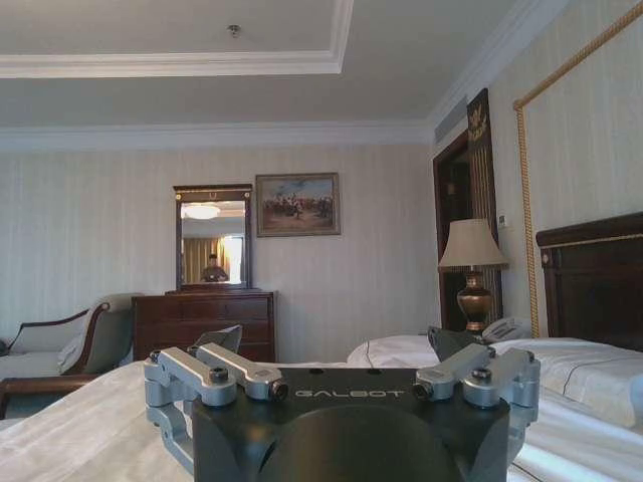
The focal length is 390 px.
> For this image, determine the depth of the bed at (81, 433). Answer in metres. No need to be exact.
About 0.97 metres from the camera.
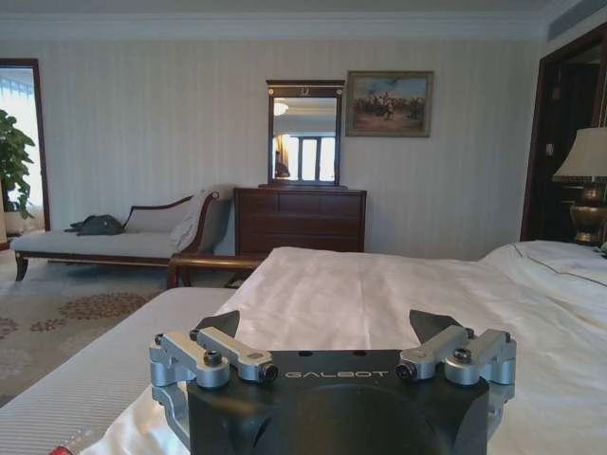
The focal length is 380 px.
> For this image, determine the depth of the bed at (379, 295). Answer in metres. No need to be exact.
About 1.15 metres from the camera.
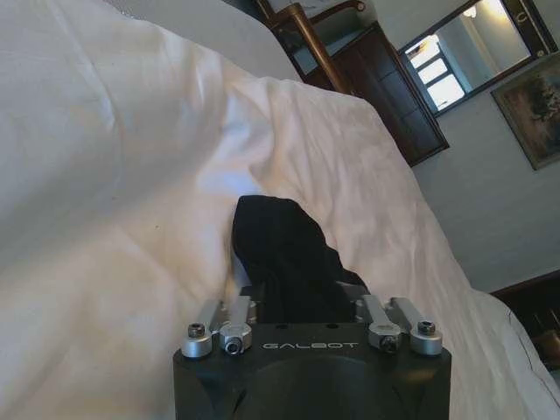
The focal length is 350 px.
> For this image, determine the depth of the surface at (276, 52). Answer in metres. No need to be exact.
About 1.32 metres from the camera.
